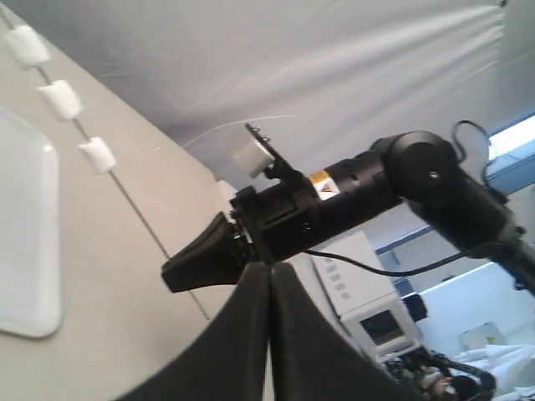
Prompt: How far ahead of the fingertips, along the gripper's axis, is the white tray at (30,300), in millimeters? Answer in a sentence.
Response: To be level with the white tray at (30,300), the gripper must still advance 211 millimeters.

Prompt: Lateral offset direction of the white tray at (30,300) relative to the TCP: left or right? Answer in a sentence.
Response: In this image, the white tray at (30,300) sits on the gripper's left.

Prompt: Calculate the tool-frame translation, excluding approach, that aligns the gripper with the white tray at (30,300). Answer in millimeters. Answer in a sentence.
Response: The gripper should go 213 millimeters to the left and 159 millimeters down.

